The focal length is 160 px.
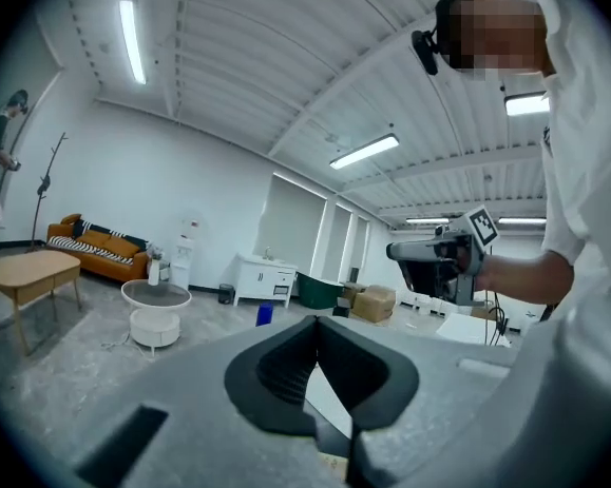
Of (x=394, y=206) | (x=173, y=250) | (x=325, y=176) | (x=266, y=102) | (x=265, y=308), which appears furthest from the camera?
(x=394, y=206)

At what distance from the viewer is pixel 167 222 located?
7.325 feet

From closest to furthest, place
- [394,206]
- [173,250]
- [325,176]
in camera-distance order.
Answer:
[173,250]
[325,176]
[394,206]

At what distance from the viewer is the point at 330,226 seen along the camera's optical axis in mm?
4107

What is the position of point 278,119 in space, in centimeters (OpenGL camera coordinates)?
(-45.1, 192.6, -207.9)

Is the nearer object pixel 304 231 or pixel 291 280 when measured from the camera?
pixel 291 280

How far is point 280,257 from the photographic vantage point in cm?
345.6

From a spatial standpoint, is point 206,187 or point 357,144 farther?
point 206,187

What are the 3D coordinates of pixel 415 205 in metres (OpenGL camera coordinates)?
(2.910, 1.032, -3.628)

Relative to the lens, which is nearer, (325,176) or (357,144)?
(357,144)

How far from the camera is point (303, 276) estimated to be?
3.209 meters

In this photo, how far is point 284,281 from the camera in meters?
2.886

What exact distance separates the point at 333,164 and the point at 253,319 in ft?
8.917

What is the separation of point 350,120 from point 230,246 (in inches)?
112.65

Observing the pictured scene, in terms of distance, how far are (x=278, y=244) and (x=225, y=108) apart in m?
2.701

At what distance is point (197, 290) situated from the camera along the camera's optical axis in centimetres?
255.4

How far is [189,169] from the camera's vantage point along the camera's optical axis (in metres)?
2.335

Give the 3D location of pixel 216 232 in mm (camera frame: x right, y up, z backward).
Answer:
(-1604, 202, -2703)

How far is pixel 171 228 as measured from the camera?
7.478 ft

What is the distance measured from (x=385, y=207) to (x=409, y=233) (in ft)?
4.979

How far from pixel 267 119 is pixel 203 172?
1.457 metres

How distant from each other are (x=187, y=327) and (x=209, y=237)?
5.304 feet

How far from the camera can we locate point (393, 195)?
3.641 metres
